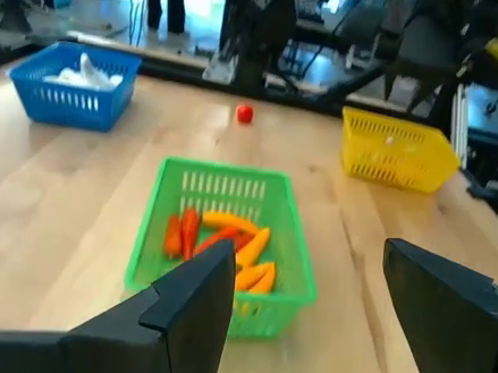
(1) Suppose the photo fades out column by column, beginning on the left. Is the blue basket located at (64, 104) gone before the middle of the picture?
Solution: yes
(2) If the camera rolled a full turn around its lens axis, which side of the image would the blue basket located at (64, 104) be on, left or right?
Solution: left
